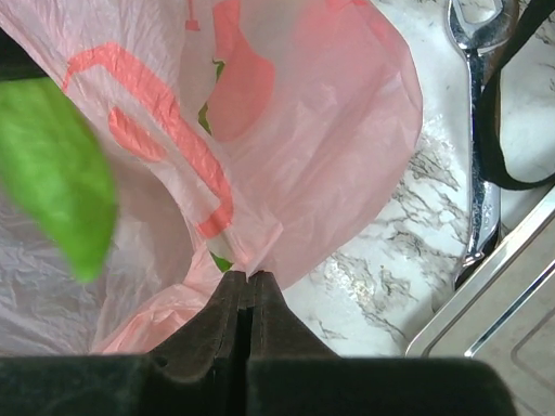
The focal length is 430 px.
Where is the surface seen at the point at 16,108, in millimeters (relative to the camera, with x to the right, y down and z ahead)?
(-97, -37, 156)

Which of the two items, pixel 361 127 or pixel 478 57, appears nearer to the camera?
pixel 361 127

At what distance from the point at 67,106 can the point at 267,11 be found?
0.160 meters

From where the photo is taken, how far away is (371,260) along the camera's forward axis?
32.2 cm

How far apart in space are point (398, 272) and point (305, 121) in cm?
14.4

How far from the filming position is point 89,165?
0.163 meters

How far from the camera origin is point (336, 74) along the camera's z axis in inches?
10.03

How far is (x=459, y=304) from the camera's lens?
1.024 feet

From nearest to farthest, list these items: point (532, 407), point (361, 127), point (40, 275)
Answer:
point (361, 127), point (40, 275), point (532, 407)

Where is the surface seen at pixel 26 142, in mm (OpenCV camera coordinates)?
(-93, -24, 155)

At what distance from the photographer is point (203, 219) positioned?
0.460ft

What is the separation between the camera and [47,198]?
15.6cm

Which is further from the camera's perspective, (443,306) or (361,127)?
(443,306)

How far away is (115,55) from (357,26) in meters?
0.171

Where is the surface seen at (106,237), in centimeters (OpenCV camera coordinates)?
(-6.9, 1.2, 17.0)

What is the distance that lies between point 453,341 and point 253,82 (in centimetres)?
23.6

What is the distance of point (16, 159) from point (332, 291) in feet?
0.784

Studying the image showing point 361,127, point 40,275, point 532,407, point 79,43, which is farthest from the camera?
point 532,407

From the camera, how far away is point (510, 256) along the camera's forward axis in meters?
0.300

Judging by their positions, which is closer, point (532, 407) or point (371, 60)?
point (371, 60)

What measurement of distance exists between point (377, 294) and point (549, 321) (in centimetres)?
12.2

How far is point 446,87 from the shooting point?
29.3 centimetres

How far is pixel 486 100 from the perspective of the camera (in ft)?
0.921
